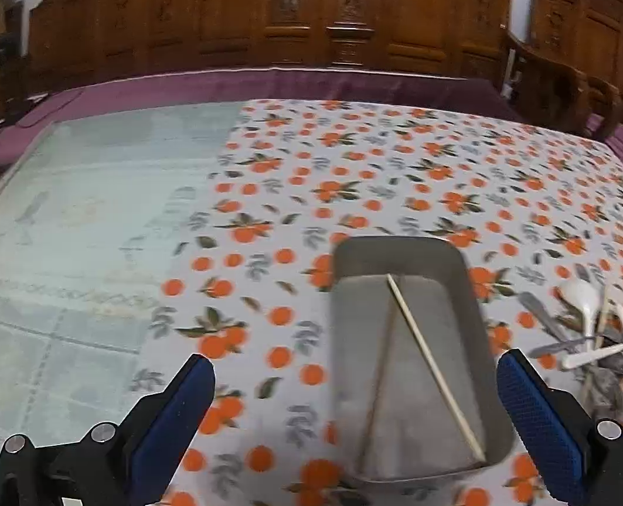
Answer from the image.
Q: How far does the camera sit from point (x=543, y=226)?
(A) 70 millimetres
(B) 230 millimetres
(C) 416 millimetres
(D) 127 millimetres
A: (C) 416 millimetres
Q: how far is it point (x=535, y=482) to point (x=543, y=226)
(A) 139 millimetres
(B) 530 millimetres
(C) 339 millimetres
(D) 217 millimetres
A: (C) 339 millimetres
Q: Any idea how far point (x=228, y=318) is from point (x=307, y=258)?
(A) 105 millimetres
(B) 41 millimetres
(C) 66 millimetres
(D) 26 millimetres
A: (A) 105 millimetres
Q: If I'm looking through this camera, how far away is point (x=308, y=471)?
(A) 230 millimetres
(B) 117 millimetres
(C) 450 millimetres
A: (A) 230 millimetres
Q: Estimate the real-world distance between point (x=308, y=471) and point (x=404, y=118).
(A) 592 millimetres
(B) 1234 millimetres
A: (A) 592 millimetres
